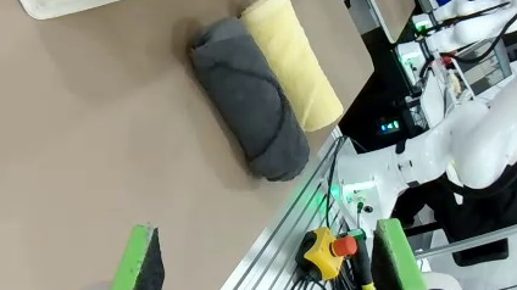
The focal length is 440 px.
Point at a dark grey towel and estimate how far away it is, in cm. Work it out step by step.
Pixel: (239, 81)
Opposite edges: (208, 28), (294, 177)
Span in the image = sqrt((294 - 208)^2 + (177 - 28)^2) = 172 px
Real span ≈ 20.5 cm
Depth = focal length * real span / span in the image = 440 * 20.5 / 172 = 52.4 cm
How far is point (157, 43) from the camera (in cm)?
49.0
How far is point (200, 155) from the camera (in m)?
0.489
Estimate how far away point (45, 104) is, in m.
0.347
